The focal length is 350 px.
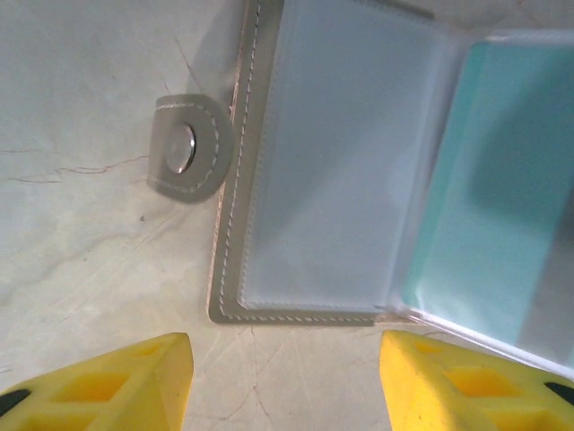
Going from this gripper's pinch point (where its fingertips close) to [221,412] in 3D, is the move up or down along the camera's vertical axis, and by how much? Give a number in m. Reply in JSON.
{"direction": "down", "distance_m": 0.031}

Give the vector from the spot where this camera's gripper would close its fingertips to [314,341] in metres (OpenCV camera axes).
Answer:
(0.011, 0.009, 0.031)

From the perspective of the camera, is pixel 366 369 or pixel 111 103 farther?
pixel 366 369

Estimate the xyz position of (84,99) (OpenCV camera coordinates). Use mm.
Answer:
(-52, -31, 93)

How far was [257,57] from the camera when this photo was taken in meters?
0.103

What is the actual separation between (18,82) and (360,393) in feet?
0.483

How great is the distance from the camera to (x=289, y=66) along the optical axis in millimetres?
106

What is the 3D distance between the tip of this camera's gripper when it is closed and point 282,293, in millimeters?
26

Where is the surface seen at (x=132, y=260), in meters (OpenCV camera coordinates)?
(-0.044, 0.013, 0.103)

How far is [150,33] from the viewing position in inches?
3.72

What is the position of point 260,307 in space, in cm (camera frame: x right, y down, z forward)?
(-0.7, 3.0, 11.6)

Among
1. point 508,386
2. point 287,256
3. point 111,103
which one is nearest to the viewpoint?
point 508,386

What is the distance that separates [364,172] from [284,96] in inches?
1.40

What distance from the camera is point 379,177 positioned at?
0.117 meters

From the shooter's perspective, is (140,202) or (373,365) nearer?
(140,202)

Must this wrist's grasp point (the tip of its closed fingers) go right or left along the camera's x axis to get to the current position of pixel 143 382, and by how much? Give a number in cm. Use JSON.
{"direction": "left", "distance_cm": 2.7}

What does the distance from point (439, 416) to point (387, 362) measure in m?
0.027

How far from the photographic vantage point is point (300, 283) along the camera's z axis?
0.118 metres

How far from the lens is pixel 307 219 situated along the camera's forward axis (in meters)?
0.114

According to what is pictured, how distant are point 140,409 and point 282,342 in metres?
0.064

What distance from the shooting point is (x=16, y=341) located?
9.8cm

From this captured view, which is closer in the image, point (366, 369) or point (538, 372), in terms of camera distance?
point (538, 372)

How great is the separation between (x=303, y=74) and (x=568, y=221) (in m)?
0.088

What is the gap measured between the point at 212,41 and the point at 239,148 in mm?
31

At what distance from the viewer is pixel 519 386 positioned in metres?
0.062

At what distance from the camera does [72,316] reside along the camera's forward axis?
0.332ft

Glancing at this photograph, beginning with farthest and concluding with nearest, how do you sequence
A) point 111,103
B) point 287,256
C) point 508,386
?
1. point 287,256
2. point 111,103
3. point 508,386
